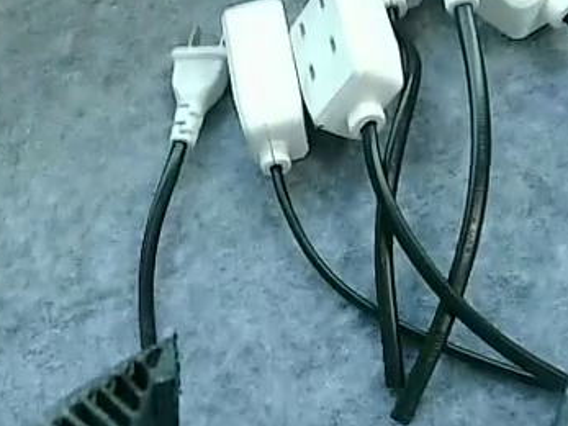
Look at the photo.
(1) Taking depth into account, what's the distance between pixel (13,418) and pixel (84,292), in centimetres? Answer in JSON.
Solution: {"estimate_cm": 4.4}
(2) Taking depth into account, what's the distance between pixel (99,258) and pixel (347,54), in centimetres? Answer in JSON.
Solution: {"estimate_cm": 10.0}
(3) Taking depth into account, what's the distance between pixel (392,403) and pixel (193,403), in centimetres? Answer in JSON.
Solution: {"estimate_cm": 5.6}
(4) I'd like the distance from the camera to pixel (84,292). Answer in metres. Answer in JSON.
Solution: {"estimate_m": 0.232}
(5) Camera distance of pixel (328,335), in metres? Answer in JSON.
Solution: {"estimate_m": 0.213}
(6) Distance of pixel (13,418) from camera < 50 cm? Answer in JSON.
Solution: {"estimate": true}
